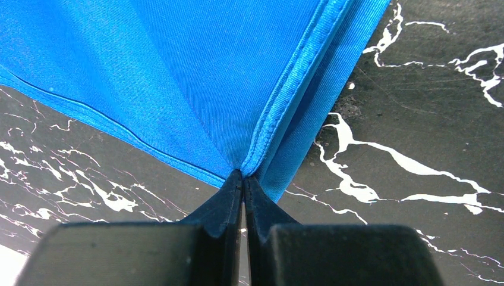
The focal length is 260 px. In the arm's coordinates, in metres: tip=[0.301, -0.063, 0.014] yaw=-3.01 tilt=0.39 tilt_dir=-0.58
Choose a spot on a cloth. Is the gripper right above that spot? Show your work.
Cloth: pixel (207, 78)
Going straight down, the gripper lands at: (243, 175)
Gap right in the image: about -0.017 m
Gap up in the image: about 0.058 m
Image right, in the arm's axes = (cos(yaw), sin(yaw)) = (cos(-3.01), sin(-3.01)) = (-0.991, -0.131)
Image up, in the arm's axes = (-sin(yaw), cos(yaw)) = (0.131, -0.991)
Move = gap right * image right + gap up * image up = -0.017 * (-0.991, -0.131) + 0.058 * (0.131, -0.991) = (0.024, -0.055) m
Target = tip + move = (0.301, -0.063) + (0.024, -0.055) = (0.325, -0.118) m
Distance to move = sqrt(0.024^2 + (-0.055)^2) = 0.060 m
Lined up (within 0.02 m)? 0.060 >= 0.02, so no
